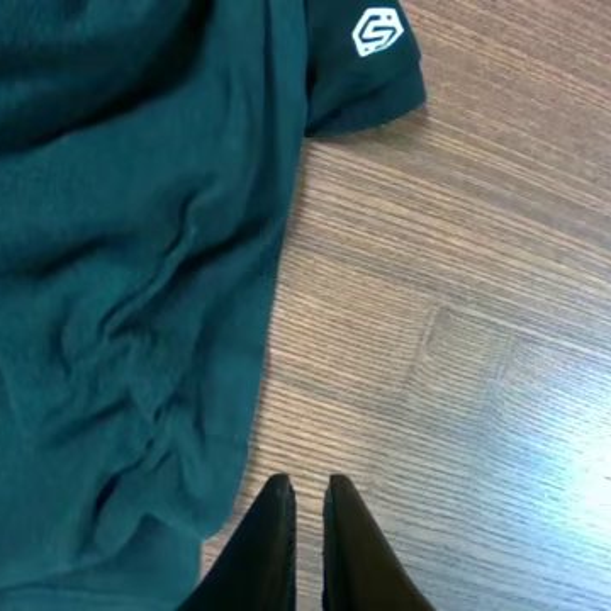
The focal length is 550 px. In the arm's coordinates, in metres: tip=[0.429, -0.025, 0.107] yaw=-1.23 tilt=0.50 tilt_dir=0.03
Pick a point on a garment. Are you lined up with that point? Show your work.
Garment: pixel (36, 146)
Going straight down, the gripper lands at: (261, 403)
Offset right in the picture ≈ -0.064 m
Offset up in the picture ≈ 0.075 m
Picture right, in the arm's axes = (cos(yaw), sin(yaw)) = (cos(-1.23), sin(-1.23)) = (0.334, -0.942)
Picture up, in the arm's axes = (-sin(yaw), cos(yaw)) = (0.942, 0.334)
Move = offset right × picture right + offset up × picture up = -0.064 × (0.334, -0.942) + 0.075 × (0.942, 0.334) = (0.049, 0.085) m
Goal = tip + move = (0.429, -0.025) + (0.049, 0.085) = (0.478, 0.060) m
Distance to move = √(0.049² + 0.085²) = 0.098 m
Lined up (within 0.02 m)? 0.098 ≥ 0.02, so no
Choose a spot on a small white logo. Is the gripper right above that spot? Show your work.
Small white logo: pixel (379, 28)
Going straight down, the gripper lands at: (261, 403)
Offset right in the picture ≈ 0.040 m
Offset up in the picture ≈ 0.136 m
Picture right, in the arm's axes = (cos(yaw), sin(yaw)) = (cos(-1.23), sin(-1.23)) = (0.334, -0.942)
Picture up, in the arm's axes = (-sin(yaw), cos(yaw)) = (0.942, 0.334)
Move = offset right × picture right + offset up × picture up = 0.040 × (0.334, -0.942) + 0.136 × (0.942, 0.334) = (0.141, 0.008) m
Goal = tip + move = (0.429, -0.025) + (0.141, 0.008) = (0.570, -0.017) m
Distance to move = √(0.141² + 0.008²) = 0.141 m
Lined up (within 0.02 m)? 0.141 ≥ 0.02, so no
